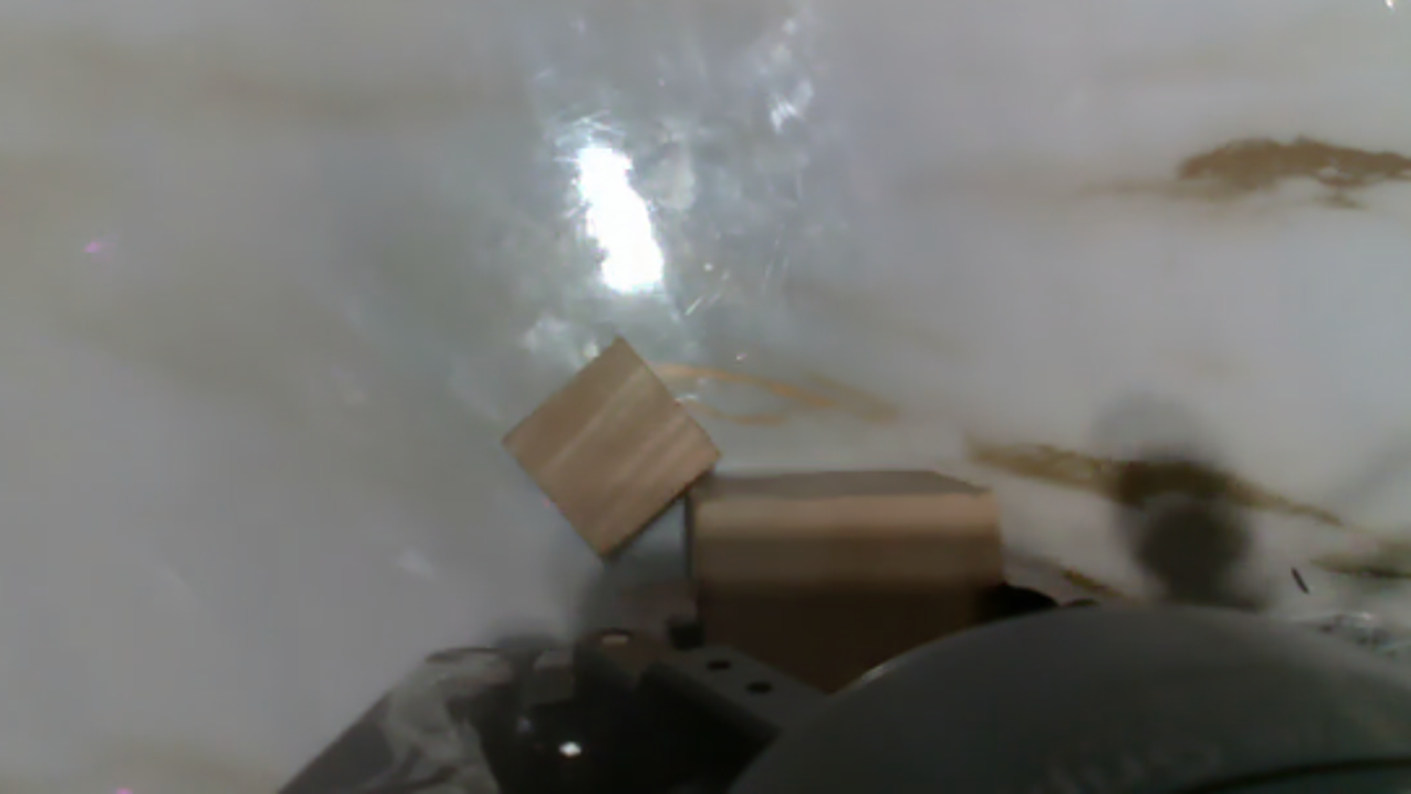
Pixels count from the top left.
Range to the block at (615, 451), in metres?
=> 0.219 m from the camera.
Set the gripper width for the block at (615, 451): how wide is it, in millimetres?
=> Roughly 29 mm.
